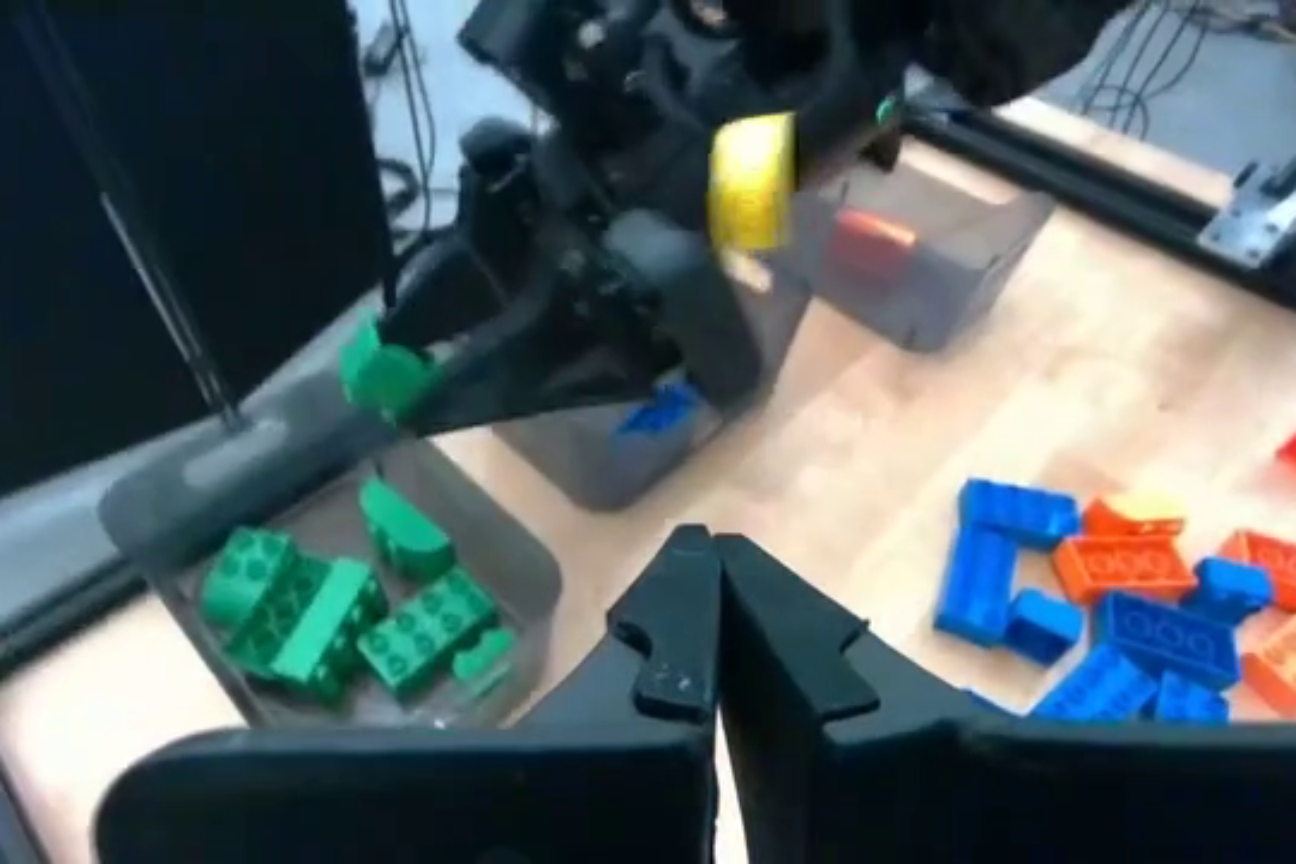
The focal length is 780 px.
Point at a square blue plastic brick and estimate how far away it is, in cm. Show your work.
Position in the image: (1035, 514)
Edge pixels: (957, 503), (1077, 527)
Apparent size = √((1077 − 957)² + (527 − 503)²) = 122 px
Physical size ≈ 6.9 cm
Depth = focal length × physical size ÷ apparent size = 780 × 6.9 ÷ 122 = 44.1 cm
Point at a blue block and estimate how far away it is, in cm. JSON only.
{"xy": [1167, 637], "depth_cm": 41.2}
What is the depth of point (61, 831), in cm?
33.9
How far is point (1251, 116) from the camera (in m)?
2.529
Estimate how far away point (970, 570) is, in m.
0.432
